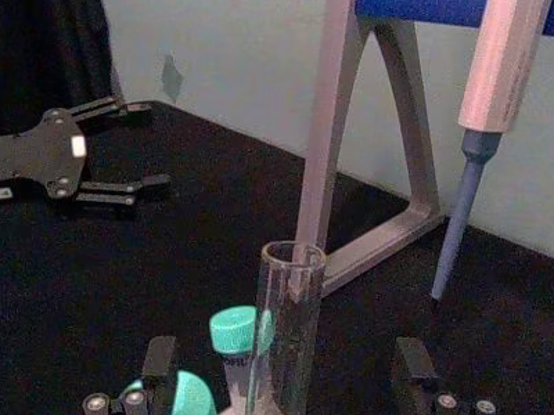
Judging by eye, the surface at 305,80 is 599 mm from the camera.
Looking through the camera, the surface at 238,230 is about 512 mm away.
Relative to the camera, the surface at 544,267 sits at a depth of 427 mm.
The real-world distance between the surface at 35,119 and the surface at 238,230 is approximately 620 mm.
